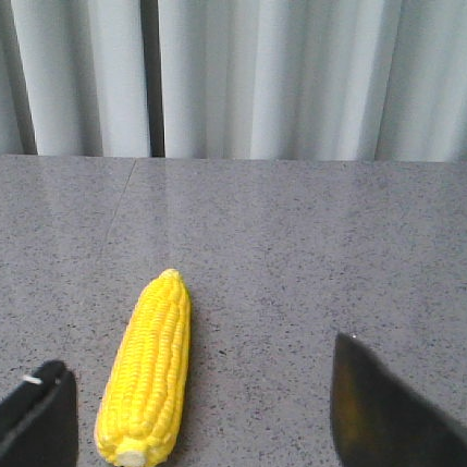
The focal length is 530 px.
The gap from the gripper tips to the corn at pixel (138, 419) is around 0.20 m.
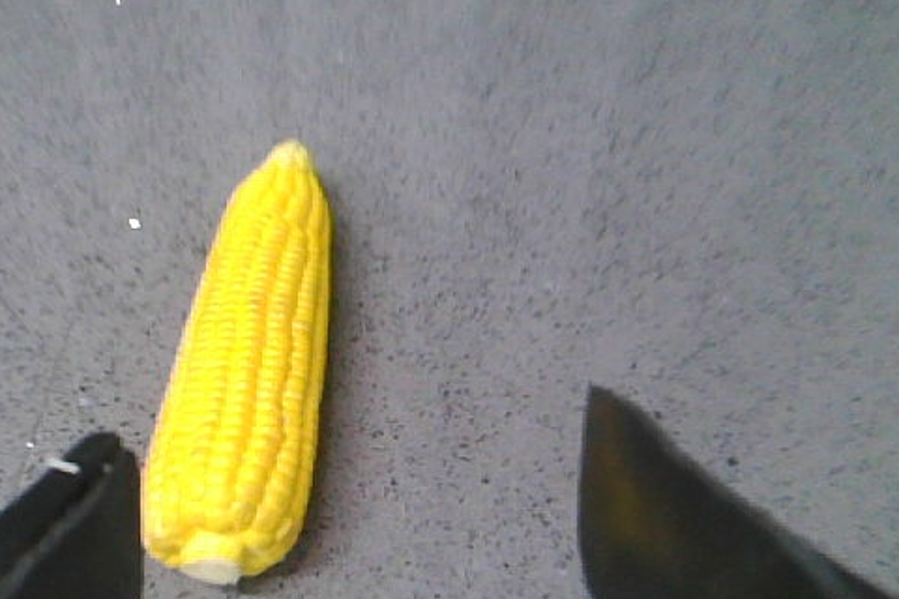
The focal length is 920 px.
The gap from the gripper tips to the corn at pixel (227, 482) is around 0.15 m.
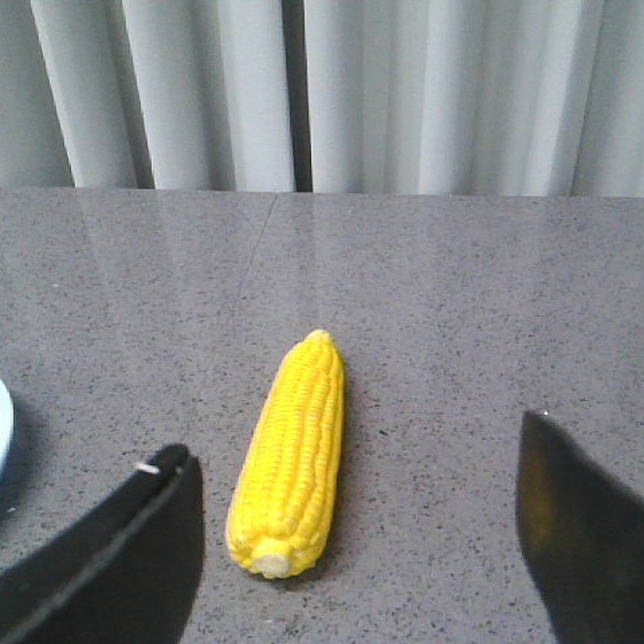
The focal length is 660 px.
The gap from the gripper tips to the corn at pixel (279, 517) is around 0.20 m.
